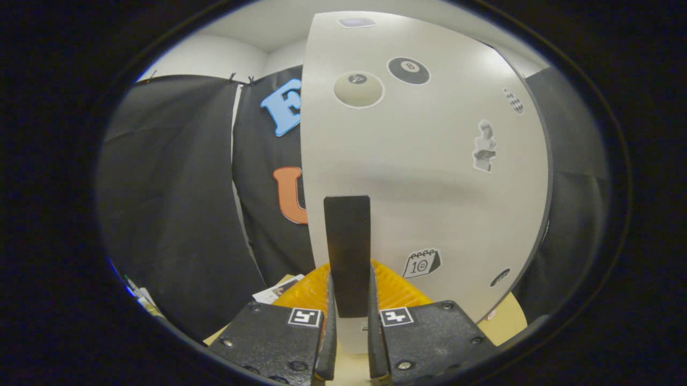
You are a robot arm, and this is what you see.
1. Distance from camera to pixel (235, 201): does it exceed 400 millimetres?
yes
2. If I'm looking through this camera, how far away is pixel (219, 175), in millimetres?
734 millimetres
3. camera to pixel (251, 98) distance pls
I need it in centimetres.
80.1 centimetres
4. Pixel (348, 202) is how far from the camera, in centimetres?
12.8 centimetres
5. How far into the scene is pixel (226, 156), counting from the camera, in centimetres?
77.4 centimetres
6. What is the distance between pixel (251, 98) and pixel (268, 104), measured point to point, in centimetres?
19.6 centimetres
